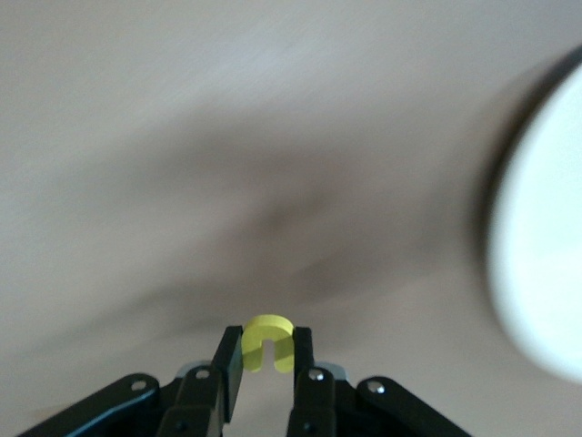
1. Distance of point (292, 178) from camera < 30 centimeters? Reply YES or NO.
YES.
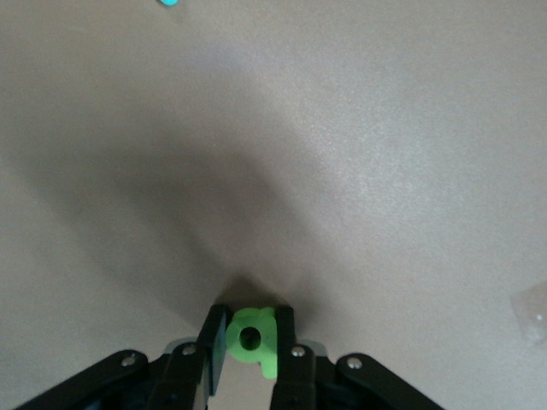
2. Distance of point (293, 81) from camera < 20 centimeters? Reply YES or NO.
YES.
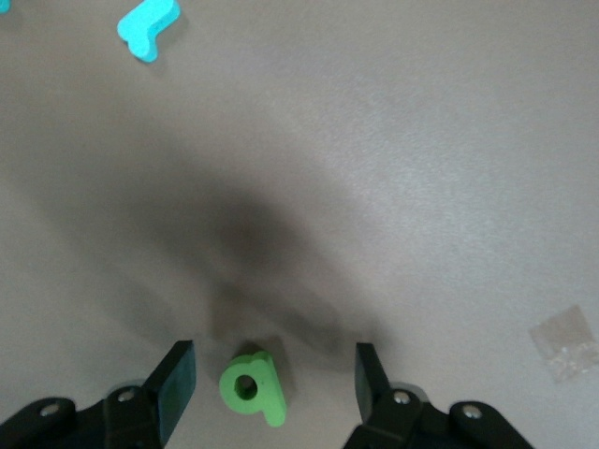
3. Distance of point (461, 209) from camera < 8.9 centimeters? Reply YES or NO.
NO.
